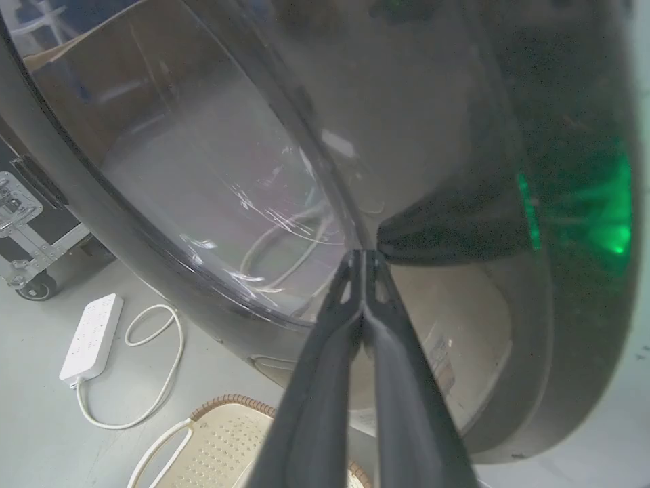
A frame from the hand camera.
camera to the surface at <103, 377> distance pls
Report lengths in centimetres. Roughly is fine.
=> 76 centimetres
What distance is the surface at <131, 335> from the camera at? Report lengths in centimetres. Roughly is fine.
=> 82 centimetres
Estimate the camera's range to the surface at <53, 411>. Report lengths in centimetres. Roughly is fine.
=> 73 centimetres
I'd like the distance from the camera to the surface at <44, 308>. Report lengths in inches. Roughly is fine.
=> 40 inches
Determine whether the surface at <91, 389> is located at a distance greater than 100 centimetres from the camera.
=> no
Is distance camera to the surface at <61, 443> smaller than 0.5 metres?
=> no
